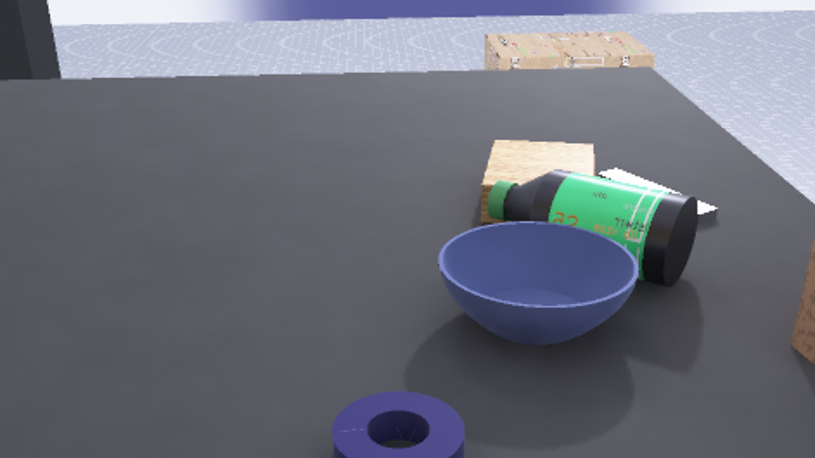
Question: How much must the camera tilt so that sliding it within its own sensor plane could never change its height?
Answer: 66 deg

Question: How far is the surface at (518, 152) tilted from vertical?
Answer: 90 deg

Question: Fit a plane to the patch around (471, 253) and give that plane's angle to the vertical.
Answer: 26 deg

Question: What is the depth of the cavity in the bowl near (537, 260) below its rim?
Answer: 3.9 centimeters

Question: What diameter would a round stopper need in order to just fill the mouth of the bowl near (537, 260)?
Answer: 12.0 centimeters

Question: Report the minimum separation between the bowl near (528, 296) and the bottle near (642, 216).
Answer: 0.6 centimeters

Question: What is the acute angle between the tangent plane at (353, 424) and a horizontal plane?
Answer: 0 deg

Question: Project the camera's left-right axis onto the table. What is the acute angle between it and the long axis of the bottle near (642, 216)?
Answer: 34 deg

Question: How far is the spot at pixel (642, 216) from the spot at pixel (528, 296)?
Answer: 9.2 centimeters

